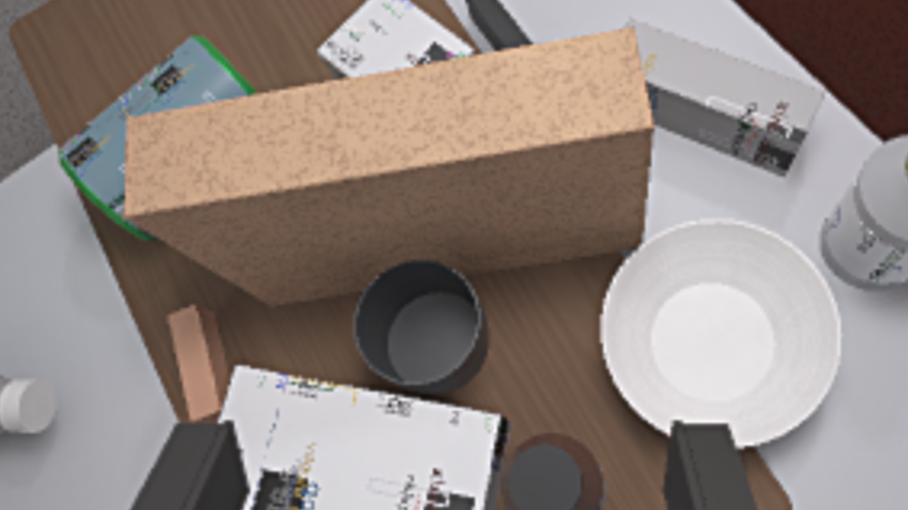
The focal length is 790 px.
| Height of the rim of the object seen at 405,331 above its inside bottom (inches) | 2.0 |
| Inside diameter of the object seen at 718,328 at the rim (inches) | 4.7 |
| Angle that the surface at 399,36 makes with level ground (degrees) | 0 |
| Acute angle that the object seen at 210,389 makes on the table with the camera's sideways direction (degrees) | 72 |
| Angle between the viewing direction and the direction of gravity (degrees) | 22 |
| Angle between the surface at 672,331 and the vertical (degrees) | 89 |
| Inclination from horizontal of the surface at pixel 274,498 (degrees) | 0 |
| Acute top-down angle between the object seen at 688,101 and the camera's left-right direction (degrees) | 29 |
